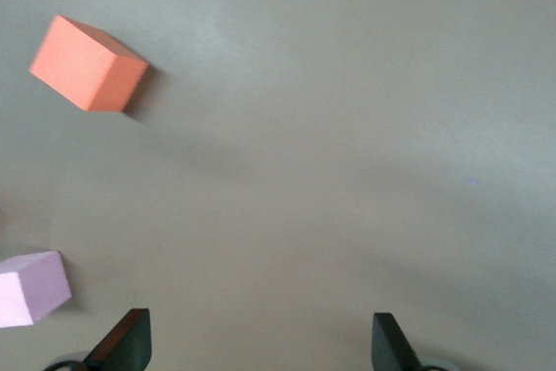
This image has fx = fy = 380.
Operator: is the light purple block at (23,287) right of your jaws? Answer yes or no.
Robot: no
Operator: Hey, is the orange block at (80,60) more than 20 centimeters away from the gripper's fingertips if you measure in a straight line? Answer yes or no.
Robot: yes
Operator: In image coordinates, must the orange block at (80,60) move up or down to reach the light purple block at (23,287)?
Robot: down
